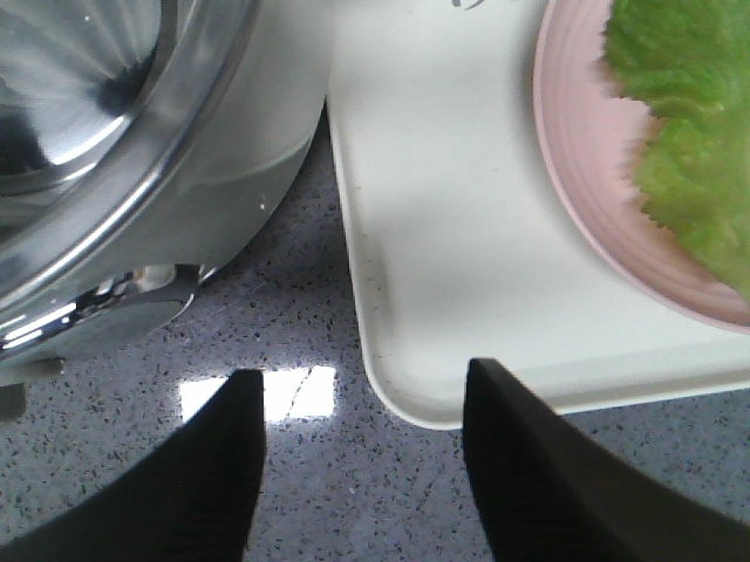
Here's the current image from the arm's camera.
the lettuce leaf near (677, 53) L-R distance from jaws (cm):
13.1 right
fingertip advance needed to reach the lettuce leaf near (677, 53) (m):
0.146
